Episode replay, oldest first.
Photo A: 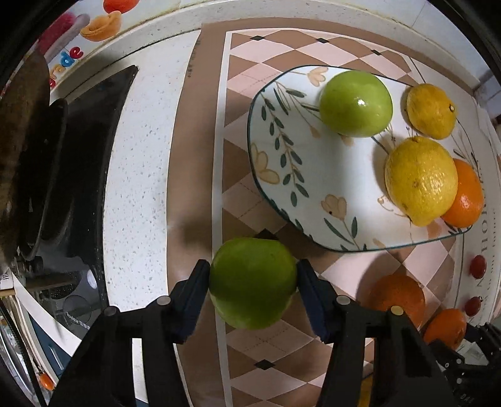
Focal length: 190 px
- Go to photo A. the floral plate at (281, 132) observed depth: 0.14 meters.
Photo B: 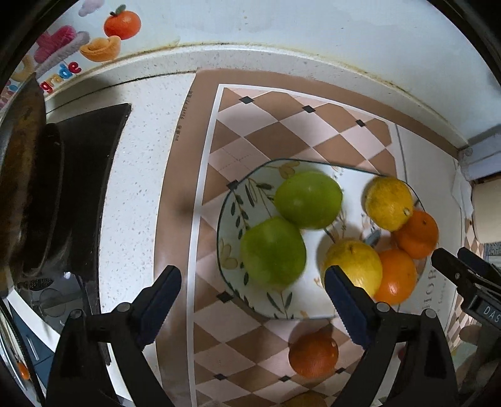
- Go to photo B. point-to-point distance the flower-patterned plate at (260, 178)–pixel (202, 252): 0.10 meters.
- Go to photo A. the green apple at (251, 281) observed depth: 0.09 meters.
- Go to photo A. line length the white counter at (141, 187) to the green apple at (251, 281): 0.14 meters.
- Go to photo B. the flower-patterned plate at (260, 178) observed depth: 0.18 meters.
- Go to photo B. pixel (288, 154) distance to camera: 0.21 meters.
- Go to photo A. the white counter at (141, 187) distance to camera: 0.16 meters.
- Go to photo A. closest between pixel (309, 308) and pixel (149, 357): Pixel (149, 357).
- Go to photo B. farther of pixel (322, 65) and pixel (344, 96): Pixel (344, 96).
